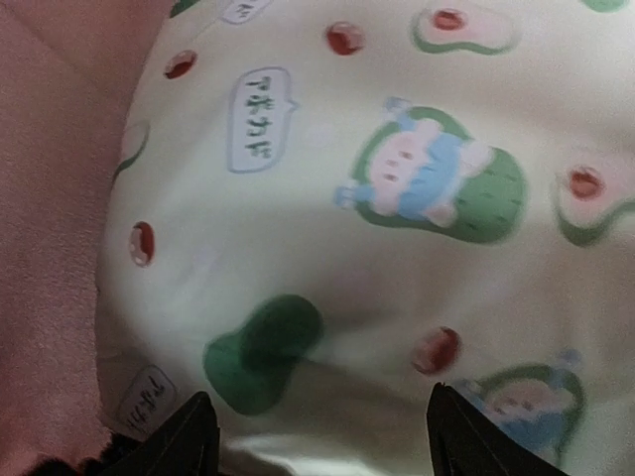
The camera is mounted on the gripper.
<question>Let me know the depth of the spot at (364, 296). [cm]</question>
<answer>10.7 cm</answer>
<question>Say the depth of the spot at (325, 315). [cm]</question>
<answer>11.0 cm</answer>
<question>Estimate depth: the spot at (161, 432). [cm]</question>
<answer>6.7 cm</answer>
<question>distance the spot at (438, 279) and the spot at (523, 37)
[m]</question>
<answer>0.097 m</answer>
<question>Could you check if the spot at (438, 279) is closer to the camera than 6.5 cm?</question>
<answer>No</answer>
